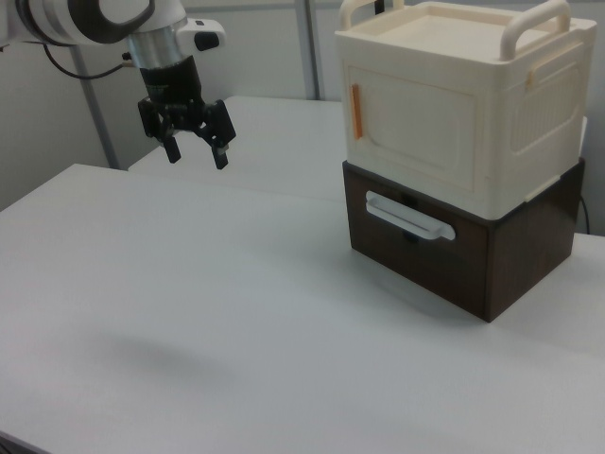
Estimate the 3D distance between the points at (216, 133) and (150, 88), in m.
0.108
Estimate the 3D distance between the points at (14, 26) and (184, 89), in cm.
21.5
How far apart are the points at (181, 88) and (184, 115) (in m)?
0.045
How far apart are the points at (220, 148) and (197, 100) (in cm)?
7.7
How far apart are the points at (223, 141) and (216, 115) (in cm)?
3.8
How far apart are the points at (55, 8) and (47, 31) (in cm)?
4.6
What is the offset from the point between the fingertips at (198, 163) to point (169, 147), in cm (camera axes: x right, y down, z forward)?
-4.5, -2.5, 0.0
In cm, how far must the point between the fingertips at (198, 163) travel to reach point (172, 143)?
5.3
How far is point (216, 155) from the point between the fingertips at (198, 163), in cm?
5.5
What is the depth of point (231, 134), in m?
0.831
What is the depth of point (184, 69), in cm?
77.9
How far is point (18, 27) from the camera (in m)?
0.691
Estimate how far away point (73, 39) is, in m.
0.674
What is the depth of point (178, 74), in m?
0.775
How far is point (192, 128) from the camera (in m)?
0.826
